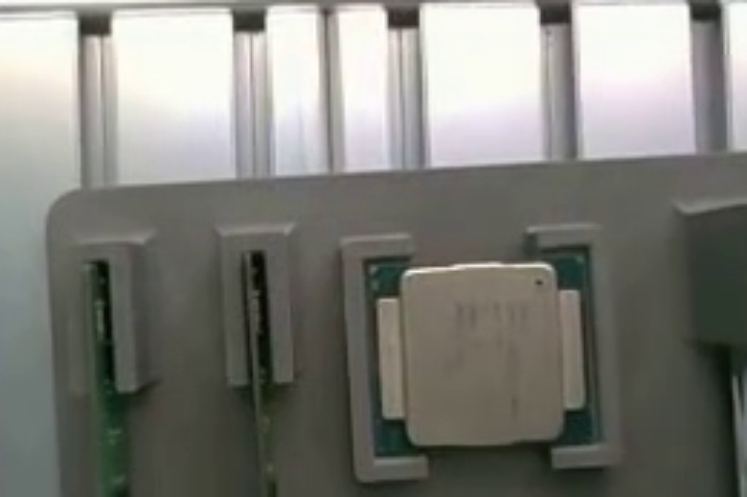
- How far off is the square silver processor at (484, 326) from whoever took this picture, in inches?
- Approximately 10.6 in.
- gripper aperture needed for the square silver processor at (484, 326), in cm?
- Just about 3.8 cm.
